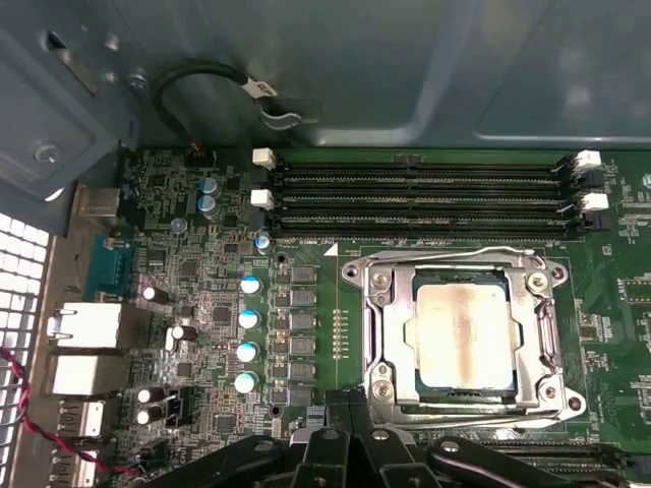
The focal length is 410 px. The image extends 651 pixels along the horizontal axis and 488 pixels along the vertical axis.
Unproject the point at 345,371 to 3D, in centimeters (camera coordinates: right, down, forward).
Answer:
(0.9, 5.3, 17.3)

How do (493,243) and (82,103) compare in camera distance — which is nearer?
(82,103)

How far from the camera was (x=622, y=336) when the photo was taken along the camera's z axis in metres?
0.176

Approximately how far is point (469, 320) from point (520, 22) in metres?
0.111

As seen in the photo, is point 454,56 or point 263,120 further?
point 263,120

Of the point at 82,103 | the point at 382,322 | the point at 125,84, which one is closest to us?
the point at 82,103

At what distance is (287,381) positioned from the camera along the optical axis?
17.2 centimetres

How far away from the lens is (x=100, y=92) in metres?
0.135

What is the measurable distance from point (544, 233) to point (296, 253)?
11.5 centimetres

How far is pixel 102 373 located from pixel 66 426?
0.026m

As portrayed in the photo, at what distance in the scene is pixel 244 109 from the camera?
17.3 centimetres

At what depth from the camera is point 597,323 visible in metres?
0.178

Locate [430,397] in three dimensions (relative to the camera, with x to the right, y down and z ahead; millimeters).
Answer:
(45, 62, 167)

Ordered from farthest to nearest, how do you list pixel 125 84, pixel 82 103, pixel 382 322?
pixel 382 322, pixel 125 84, pixel 82 103

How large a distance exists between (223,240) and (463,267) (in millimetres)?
110

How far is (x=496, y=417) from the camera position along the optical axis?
16.6 cm

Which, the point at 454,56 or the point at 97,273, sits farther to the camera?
the point at 97,273

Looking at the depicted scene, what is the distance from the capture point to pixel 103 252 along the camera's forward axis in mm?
180

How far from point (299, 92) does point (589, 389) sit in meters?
0.176

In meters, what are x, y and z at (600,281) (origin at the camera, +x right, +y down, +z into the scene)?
(0.127, 0.015, 0.182)

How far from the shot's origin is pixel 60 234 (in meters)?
0.157

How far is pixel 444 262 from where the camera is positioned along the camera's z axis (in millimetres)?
181

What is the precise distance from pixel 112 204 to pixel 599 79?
19.9 cm
